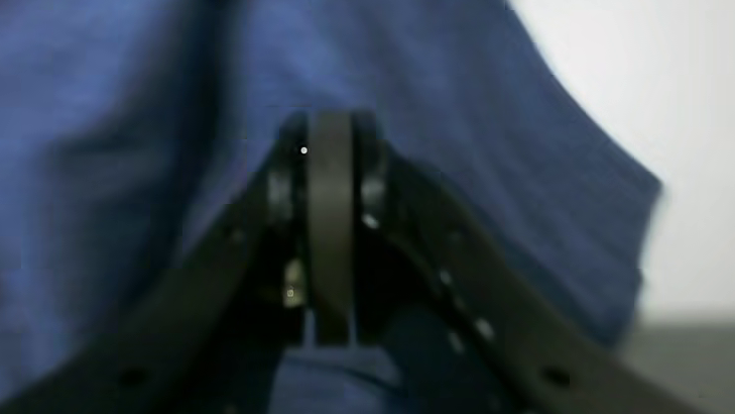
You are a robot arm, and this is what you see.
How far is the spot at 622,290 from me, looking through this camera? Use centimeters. 14 cm
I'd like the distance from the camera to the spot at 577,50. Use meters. 0.15 m
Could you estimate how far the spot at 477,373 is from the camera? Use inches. 3 in
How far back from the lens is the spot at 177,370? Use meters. 0.06 m
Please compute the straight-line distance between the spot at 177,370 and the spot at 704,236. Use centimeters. 13 cm
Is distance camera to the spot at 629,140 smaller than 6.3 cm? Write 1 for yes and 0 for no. 0
